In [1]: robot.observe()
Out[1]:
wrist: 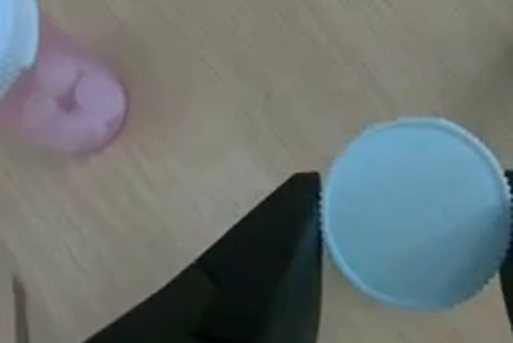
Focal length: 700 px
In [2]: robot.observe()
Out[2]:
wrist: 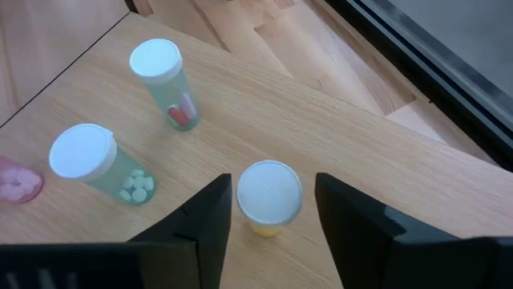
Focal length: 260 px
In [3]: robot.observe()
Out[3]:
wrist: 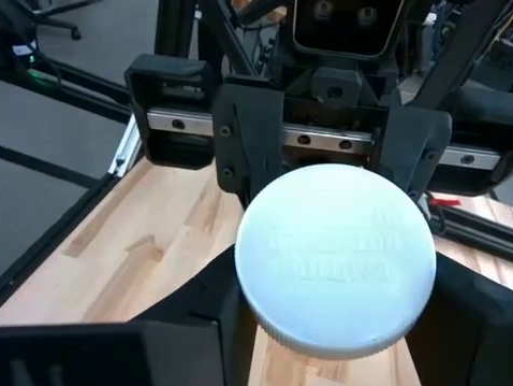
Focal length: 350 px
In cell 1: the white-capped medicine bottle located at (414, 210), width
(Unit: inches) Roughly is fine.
1 inch
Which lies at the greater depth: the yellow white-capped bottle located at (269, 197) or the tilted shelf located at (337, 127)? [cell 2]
The tilted shelf
